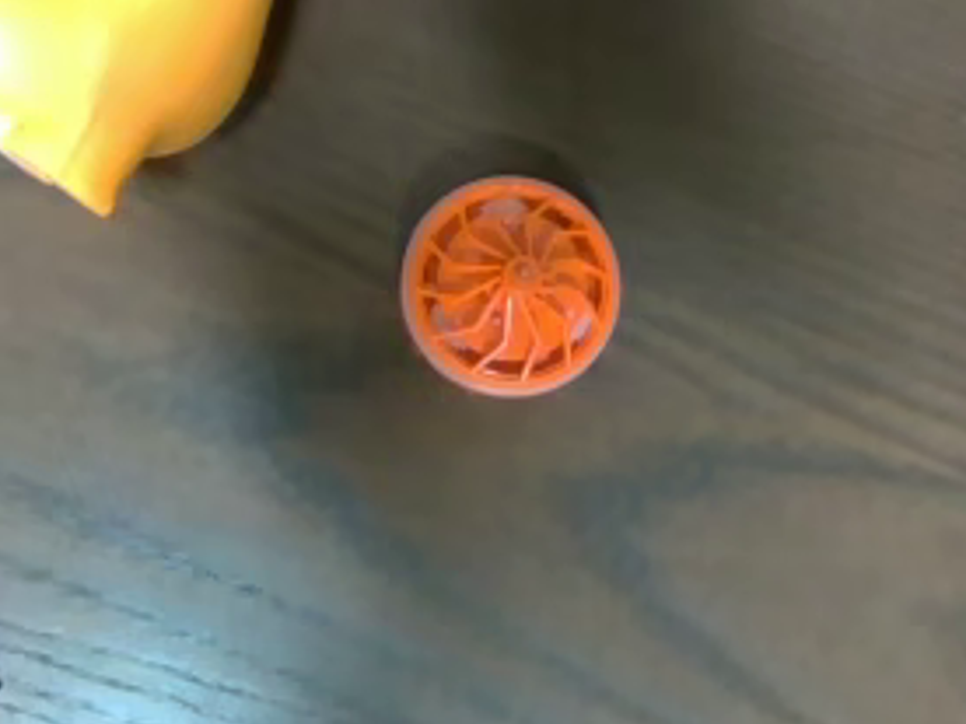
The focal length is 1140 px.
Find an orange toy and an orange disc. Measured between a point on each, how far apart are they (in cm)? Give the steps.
Orange toy: pixel (85, 40), depth ≈ 22.4 cm
Orange disc: pixel (512, 285), depth ≈ 26.1 cm
Difference in the image plane ≈ 9.8 cm
Depth difference = 26.1 - 22.4 = 3.7 cm
Straight-line distance = √(difference in the image plane² + depth difference²) = √(9.8² + 3.7²) = 10.5 cm
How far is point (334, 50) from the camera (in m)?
0.293
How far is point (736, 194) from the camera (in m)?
0.303
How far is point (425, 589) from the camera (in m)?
0.273
